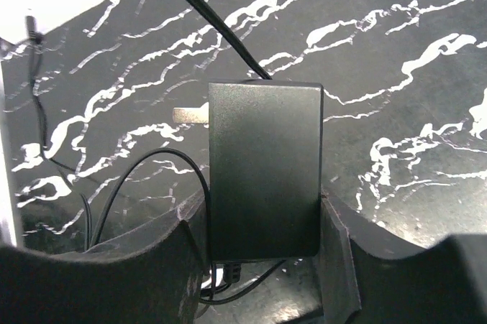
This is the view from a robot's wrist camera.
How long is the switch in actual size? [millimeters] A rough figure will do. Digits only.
69
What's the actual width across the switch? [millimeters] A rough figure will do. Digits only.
43
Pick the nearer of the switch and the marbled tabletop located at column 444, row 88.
switch
